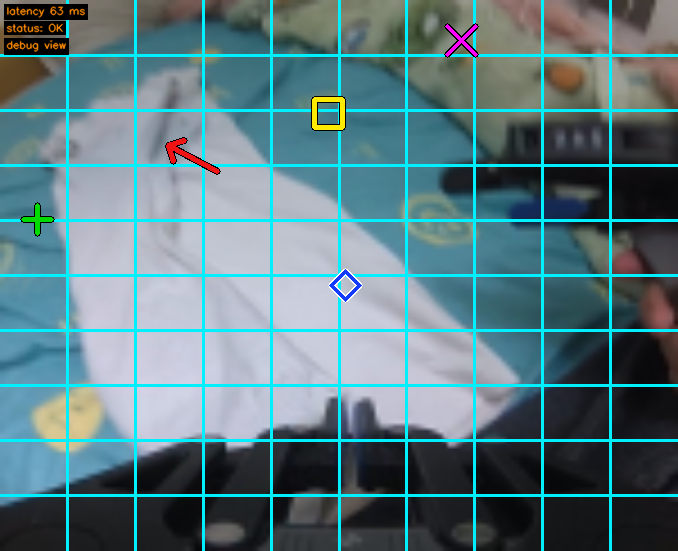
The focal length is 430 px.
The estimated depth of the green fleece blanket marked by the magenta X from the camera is 65.8cm.
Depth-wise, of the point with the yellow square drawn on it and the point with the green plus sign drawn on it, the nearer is the point with the green plus sign drawn on it.
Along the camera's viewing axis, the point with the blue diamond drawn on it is 38.8cm out.
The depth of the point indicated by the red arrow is 52.0cm.
